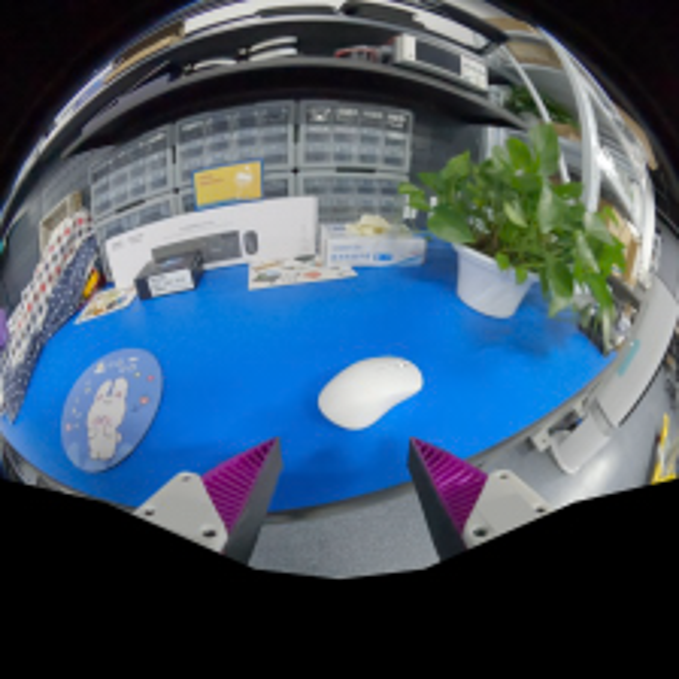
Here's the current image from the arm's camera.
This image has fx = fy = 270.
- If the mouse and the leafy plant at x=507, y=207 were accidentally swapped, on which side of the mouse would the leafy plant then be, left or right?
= left
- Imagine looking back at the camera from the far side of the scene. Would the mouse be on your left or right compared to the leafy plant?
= right
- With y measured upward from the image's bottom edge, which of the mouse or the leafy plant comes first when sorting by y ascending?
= the mouse
